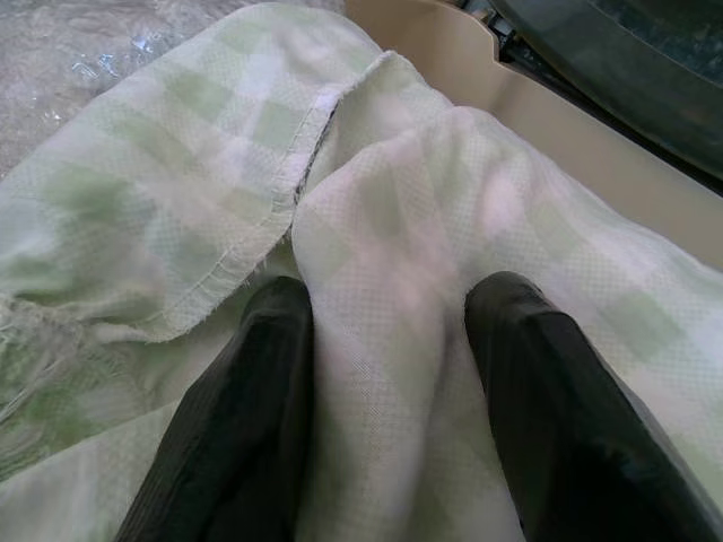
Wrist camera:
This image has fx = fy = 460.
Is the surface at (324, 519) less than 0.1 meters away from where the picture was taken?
Yep
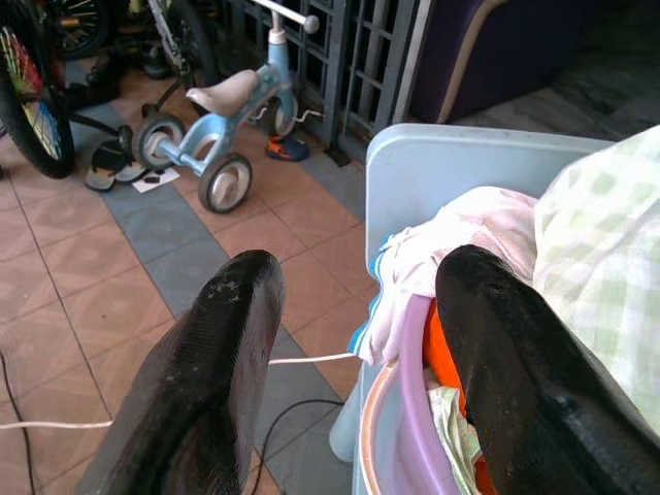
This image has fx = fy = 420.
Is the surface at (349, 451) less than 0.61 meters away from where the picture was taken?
Nope
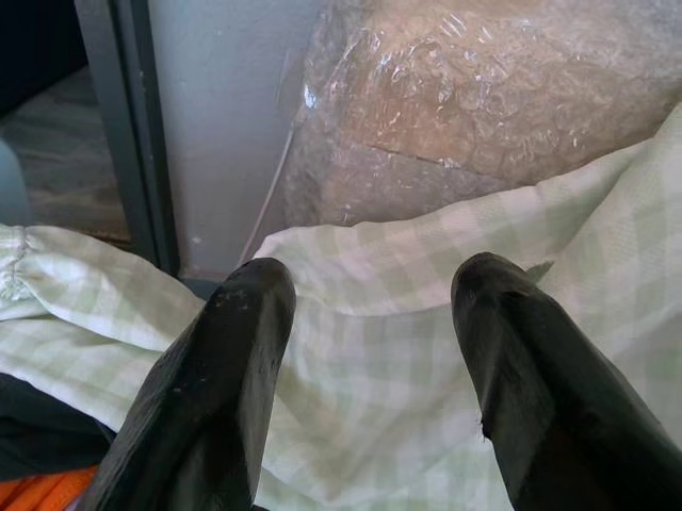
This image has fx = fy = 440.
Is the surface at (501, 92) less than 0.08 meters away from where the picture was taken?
Nope
